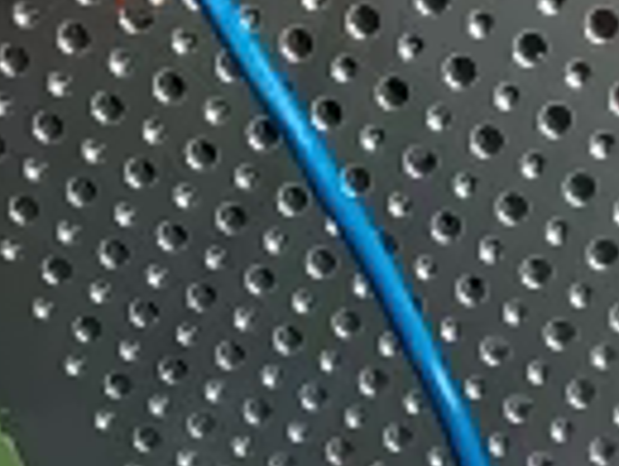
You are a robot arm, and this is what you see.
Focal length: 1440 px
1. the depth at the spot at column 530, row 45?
Approximately 38.3 cm
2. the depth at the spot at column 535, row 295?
Approximately 40.5 cm
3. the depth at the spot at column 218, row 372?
Approximately 44.7 cm
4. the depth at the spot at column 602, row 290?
Approximately 39.8 cm
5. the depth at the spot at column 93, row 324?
Approximately 45.9 cm
